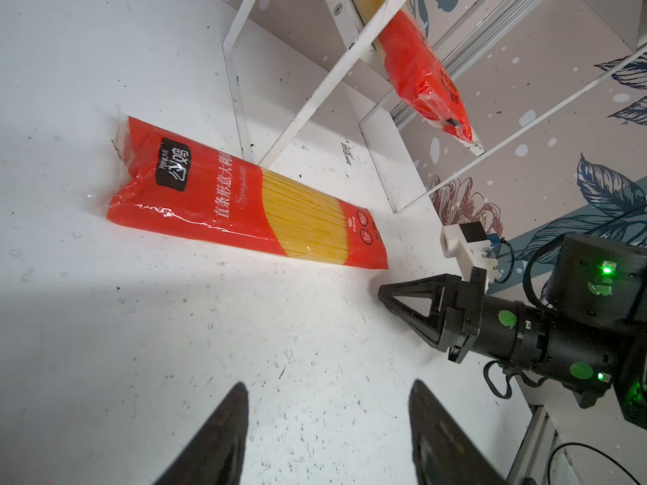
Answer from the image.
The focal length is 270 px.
Operator: What's the z-distance of the spot at pixel (x=130, y=258) from the camera? A rough figure will do. Tell me briefly.
Robot: Maybe 7 inches.
Operator: hey which is further back, the spot at pixel (x=609, y=152) or the spot at pixel (x=543, y=357)
Tell me briefly.
Robot: Probably the spot at pixel (x=609, y=152).
Operator: Check whether the distance from the camera to the spot at pixel (x=574, y=366) is below 5.6 inches.
Robot: No
Operator: As seen in the photo, which lies farther from the camera: the spot at pixel (x=76, y=123) or the spot at pixel (x=89, y=52)? Tell me briefly.
Robot: The spot at pixel (x=89, y=52) sits farther back.
Operator: Need depth of the spot at pixel (x=262, y=192) from the camera. A rough figure will do. Tell me briefly.
Robot: The spot at pixel (x=262, y=192) sits about 10 inches away.
